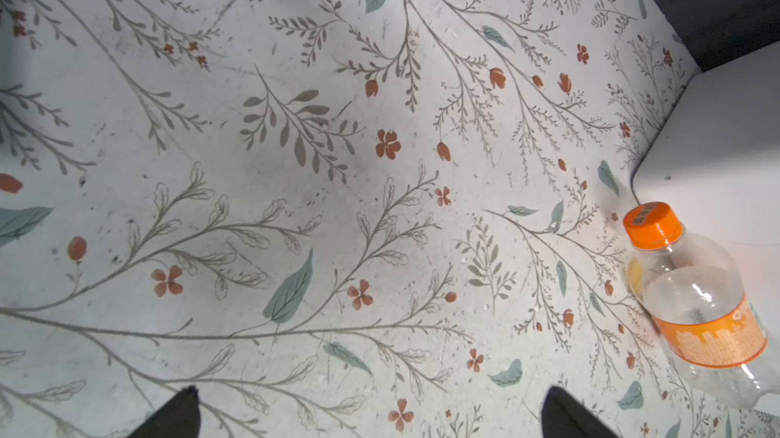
> The orange-capped bottle at x=685, y=280 - right of the hand or not?
yes
> Determine if the end effector, advanced 9.3 cm along its pointing direction, would still be short of the orange-capped bottle at x=685, y=280.
yes
